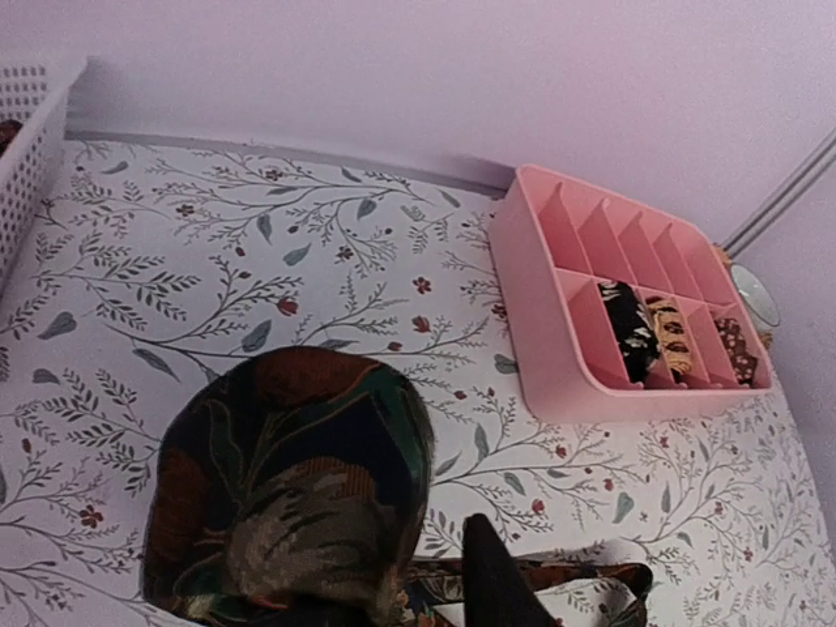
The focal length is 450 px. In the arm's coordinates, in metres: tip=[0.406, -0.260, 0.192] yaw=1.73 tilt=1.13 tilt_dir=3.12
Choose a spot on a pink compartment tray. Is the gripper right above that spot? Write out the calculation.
Pink compartment tray: at (564, 235)
Spot straight below the gripper: (302, 568)
Error right in the picture ≈ 0.195 m
Error up in the picture ≈ 0.285 m
Picture right, in the arm's axes = (cos(yaw), sin(yaw)) = (cos(1.73), sin(1.73)) = (-0.159, 0.987)
Picture up, in the arm's axes = (-sin(yaw), cos(yaw)) = (-0.987, -0.159)
Move = error right · picture right + error up · picture up = 0.195 · (-0.159, 0.987) + 0.285 · (-0.987, -0.159) = (-0.312, 0.147) m
Goal = tip + move = (0.406, -0.260) + (-0.312, 0.147) = (0.094, -0.113) m
Length of the move = √((-0.312)² + 0.147²) = 0.345 m
Lined up (within 0.02 m)? 0.345 ≥ 0.02, so no
